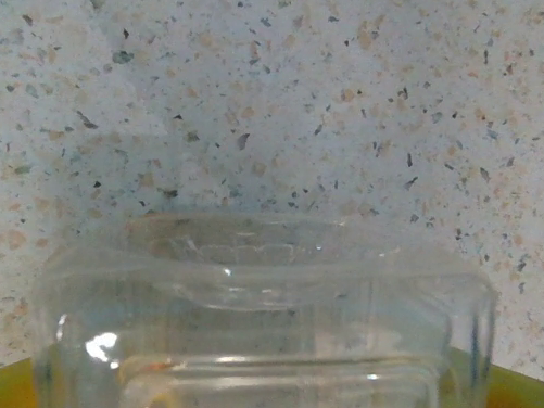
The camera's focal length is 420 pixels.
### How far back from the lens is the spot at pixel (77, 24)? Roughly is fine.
9 cm

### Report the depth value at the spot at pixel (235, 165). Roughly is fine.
10 cm

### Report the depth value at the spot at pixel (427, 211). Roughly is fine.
12 cm

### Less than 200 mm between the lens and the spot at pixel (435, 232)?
yes

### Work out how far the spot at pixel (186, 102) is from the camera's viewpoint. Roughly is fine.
10 cm

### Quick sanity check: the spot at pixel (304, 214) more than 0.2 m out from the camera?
no

